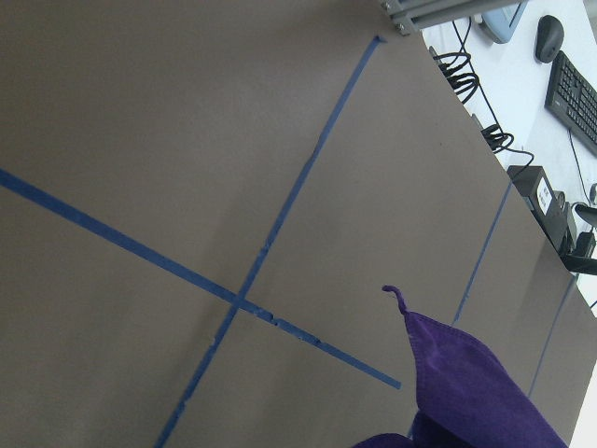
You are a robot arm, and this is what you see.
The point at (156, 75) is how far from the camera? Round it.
35 centimeters or so.
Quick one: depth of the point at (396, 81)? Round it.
Approximately 54 centimeters.
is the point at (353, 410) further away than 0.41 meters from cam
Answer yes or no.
Yes
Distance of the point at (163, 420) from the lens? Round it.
39 centimeters.
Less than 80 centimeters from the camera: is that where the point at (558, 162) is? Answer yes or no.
No
